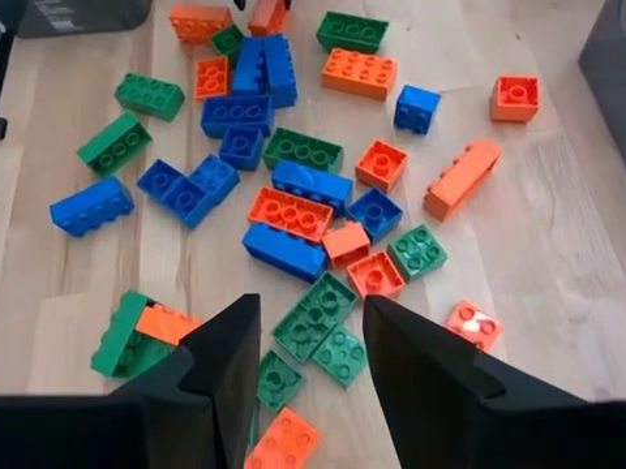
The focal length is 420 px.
Query: In this picture, how far from the camera is the spot at (206,215)?
Result: About 37.1 cm.
Query: Now find how far the spot at (594,85) is from the spot at (621,33).
Result: About 4.9 cm.
Query: Depth to the spot at (436,90), please.
Result: About 40.1 cm.
Query: Guess how far the spot at (621,33) is from the lens.
Result: About 34.0 cm.
Query: Along the viewing direction, how far away is the spot at (480,384)?
Result: About 6.5 cm.
